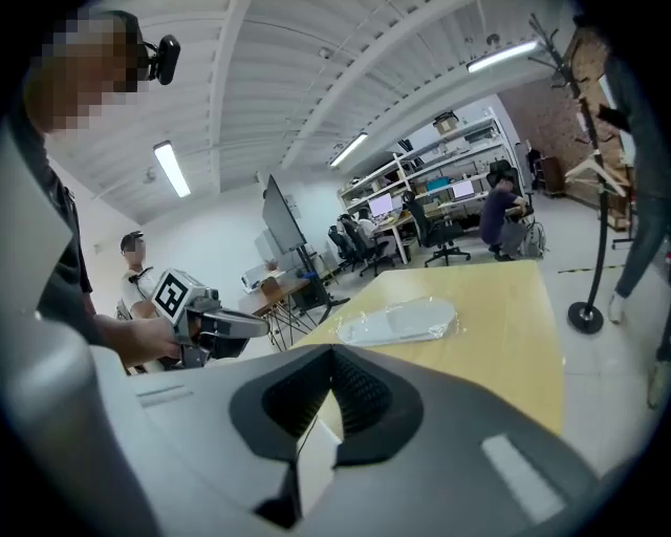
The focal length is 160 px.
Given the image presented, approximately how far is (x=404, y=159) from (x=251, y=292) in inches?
141.29

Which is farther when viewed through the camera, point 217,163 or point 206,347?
point 217,163

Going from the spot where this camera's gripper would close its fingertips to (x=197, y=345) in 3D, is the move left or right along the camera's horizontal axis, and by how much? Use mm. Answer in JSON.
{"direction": "left", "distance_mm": 207}

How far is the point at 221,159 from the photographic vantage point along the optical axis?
1.919 meters

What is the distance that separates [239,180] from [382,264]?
331.5 cm

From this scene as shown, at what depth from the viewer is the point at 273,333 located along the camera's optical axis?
84.82 inches

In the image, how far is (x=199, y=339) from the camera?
19.2 centimetres

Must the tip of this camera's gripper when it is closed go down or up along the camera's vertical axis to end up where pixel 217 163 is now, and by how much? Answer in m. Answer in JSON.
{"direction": "up", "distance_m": 1.529}

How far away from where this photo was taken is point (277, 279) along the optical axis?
6.711 ft

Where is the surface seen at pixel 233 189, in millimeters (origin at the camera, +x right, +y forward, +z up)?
(-1999, 2626, 1504)

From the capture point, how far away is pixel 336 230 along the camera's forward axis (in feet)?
10.703

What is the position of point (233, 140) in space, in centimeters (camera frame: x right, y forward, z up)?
(-146.1, 168.1, 181.0)

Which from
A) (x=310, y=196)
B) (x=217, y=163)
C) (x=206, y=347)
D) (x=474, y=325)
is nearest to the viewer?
(x=206, y=347)

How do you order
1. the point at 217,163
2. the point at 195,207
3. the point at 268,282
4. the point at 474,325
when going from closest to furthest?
the point at 474,325 → the point at 268,282 → the point at 217,163 → the point at 195,207

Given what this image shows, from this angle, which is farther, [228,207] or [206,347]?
[228,207]

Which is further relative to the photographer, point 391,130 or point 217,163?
point 391,130

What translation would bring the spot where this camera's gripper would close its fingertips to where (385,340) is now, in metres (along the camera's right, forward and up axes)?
(0.117, 0.210, -0.110)

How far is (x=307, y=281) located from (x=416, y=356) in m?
1.078

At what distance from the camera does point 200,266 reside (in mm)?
2213

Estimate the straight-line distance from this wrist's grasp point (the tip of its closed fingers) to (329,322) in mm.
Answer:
442

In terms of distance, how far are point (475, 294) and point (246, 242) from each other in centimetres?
316.2

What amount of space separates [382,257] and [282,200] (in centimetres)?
206.7

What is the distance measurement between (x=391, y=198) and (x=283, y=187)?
225.7 cm

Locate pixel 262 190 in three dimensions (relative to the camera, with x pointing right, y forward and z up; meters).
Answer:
(-1.483, 2.911, 1.549)

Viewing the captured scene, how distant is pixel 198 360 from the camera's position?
180 mm

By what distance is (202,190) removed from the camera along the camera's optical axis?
7.435 feet

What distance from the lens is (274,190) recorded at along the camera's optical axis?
1.281m
